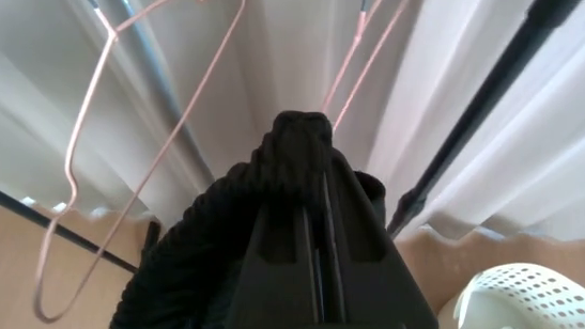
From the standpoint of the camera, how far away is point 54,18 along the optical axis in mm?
514

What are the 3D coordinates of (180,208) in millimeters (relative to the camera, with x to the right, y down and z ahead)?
(-397, 157, 1216)

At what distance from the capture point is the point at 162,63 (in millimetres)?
538

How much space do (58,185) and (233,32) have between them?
3.206 ft

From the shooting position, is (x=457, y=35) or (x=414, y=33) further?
(x=457, y=35)

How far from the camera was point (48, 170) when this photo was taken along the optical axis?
1.030m

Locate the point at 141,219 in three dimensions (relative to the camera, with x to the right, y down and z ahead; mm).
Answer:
(-610, 223, 1383)

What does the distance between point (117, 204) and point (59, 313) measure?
430 millimetres

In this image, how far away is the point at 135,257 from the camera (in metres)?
1.311

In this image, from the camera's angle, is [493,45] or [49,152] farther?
[49,152]

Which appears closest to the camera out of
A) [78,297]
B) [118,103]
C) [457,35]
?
[457,35]

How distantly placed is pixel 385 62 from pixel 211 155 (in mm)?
438

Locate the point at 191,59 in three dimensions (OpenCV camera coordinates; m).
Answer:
(-0.163, -0.171, 0.560)

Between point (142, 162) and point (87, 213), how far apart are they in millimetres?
669

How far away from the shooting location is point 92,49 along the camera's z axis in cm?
57.8

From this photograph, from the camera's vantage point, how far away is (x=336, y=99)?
68.6cm

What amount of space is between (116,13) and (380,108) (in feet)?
1.480

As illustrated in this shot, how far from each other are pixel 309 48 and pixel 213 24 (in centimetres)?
15.2

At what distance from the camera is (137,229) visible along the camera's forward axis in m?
1.368

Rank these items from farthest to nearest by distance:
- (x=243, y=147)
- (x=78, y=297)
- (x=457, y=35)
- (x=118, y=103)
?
1. (x=78, y=297)
2. (x=243, y=147)
3. (x=118, y=103)
4. (x=457, y=35)

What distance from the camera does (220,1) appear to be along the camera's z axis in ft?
1.592

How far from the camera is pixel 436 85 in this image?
68.7cm

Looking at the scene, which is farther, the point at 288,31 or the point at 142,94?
the point at 142,94
